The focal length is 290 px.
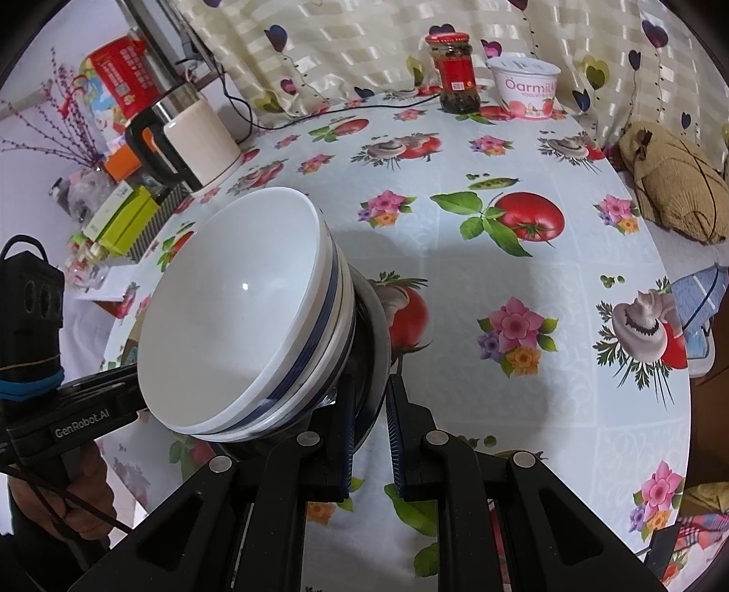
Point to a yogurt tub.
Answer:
(523, 87)

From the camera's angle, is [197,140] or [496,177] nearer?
[496,177]

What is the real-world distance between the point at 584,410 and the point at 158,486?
379mm

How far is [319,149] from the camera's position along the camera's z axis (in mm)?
415

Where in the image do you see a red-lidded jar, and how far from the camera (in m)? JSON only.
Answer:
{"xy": [454, 73], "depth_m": 0.302}

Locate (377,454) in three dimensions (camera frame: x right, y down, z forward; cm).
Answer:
(0.8, 10.0, 16.0)

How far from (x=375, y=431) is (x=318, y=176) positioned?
320 mm

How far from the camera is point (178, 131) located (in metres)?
0.38

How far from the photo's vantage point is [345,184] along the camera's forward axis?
12.81 inches

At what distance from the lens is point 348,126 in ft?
1.44

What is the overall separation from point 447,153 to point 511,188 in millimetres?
99

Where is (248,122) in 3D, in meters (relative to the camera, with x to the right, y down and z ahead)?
(-0.281, -0.427, 0.559)

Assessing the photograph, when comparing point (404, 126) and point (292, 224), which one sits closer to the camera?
point (292, 224)

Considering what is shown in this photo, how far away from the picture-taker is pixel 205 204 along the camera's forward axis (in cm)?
45.8

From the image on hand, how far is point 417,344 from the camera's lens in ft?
0.63

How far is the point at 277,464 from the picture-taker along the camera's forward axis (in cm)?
6.4

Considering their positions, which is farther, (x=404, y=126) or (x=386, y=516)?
(x=404, y=126)

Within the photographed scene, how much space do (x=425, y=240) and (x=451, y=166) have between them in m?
0.12

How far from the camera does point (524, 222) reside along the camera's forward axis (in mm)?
217
